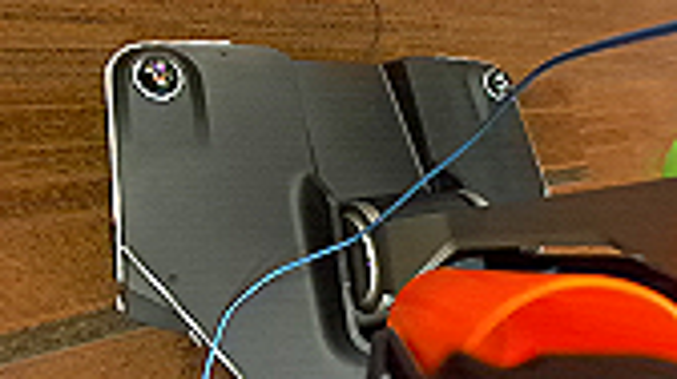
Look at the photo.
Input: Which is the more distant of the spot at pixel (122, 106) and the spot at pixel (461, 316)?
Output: The spot at pixel (122, 106).
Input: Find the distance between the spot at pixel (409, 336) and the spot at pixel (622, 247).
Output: 0.136m.
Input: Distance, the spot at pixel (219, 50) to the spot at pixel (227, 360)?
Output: 0.373m.
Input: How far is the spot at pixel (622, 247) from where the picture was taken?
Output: 0.188m.
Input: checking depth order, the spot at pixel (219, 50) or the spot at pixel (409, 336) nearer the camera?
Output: The spot at pixel (409, 336).
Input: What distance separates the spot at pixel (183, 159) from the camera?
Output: 0.423m.
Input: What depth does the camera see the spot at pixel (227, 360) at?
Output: 0.375m.
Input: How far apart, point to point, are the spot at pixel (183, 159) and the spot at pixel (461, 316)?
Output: 0.386m.
